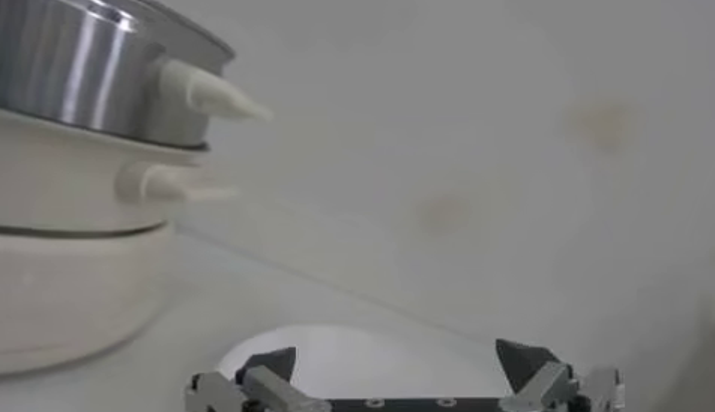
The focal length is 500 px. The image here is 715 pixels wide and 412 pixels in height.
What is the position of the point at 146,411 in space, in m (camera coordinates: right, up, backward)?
(-0.126, -0.123, -0.295)

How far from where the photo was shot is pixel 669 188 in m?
0.607

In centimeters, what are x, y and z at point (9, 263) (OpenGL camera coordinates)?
(-18.0, -3.0, -26.2)

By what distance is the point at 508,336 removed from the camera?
64.1 cm

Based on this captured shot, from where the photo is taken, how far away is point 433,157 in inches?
24.80

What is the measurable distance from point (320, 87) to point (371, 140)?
3.58 inches

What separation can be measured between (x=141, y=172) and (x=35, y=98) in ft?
0.201

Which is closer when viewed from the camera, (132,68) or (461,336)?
(132,68)

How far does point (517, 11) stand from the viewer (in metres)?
0.605

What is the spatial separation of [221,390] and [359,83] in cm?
51.4

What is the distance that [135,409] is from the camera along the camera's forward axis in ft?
0.960

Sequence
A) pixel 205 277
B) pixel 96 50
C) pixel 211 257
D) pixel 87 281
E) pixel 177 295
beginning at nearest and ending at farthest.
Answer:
1. pixel 96 50
2. pixel 87 281
3. pixel 177 295
4. pixel 205 277
5. pixel 211 257

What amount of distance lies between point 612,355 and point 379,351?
375 millimetres

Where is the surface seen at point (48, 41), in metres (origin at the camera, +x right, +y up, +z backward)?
(-0.147, 0.078, -0.247)

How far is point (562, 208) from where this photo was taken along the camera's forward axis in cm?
62.1

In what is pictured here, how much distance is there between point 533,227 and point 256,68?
0.404 m

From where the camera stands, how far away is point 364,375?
410 millimetres

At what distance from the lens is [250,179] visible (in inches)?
25.72

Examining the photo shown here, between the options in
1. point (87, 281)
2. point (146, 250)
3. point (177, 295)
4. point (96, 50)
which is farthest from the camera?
point (177, 295)

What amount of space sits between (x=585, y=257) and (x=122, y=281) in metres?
0.537

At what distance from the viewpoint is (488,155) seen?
624 mm

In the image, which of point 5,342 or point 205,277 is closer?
point 5,342
